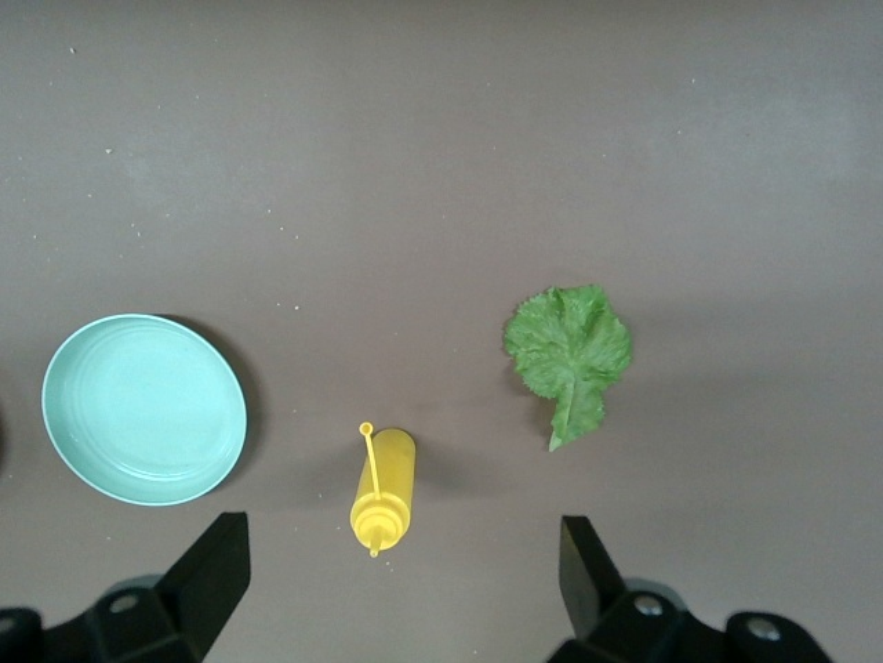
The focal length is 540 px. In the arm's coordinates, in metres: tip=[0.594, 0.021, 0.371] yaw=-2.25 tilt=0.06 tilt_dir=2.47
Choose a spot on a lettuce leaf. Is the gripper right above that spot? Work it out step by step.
Lettuce leaf: at (569, 354)
Where the gripper would land: (430, 328)
Error right in the picture: about 0.137 m
Error up in the picture: about -0.026 m
Picture right, in the arm's axes = (cos(yaw), sin(yaw)) = (cos(-2.25), sin(-2.25)) = (-0.628, -0.778)
Picture up, in the arm's axes = (-sin(yaw), cos(yaw)) = (0.778, -0.628)
Move = error right * picture right + error up * picture up = 0.137 * (-0.628, -0.778) + (-0.026) * (0.778, -0.628) = (-0.106, -0.090) m
Target = tip + move = (0.594, 0.021) + (-0.106, -0.090) = (0.488, -0.069) m
Length of the move = sqrt((-0.106)^2 + (-0.090)^2) = 0.139 m
Lined up (within 0.02 m)? 0.139 >= 0.02, so no
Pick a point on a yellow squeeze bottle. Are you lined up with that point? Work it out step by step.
Yellow squeeze bottle: at (382, 491)
Where the gripper would land: (430, 328)
Error right in the picture: about -0.037 m
Error up in the picture: about -0.108 m
Picture right, in the arm's axes = (cos(yaw), sin(yaw)) = (cos(-2.25), sin(-2.25)) = (-0.628, -0.778)
Picture up, in the arm's axes = (-sin(yaw), cos(yaw)) = (0.778, -0.628)
Move = error right * picture right + error up * picture up = -0.037 * (-0.628, -0.778) + (-0.108) * (0.778, -0.628) = (-0.061, 0.097) m
Target = tip + move = (0.594, 0.021) + (-0.061, 0.097) = (0.533, 0.118) m
Length of the move = sqrt((-0.061)^2 + 0.097^2) = 0.115 m
Lined up (within 0.02 m)? 0.115 >= 0.02, so no
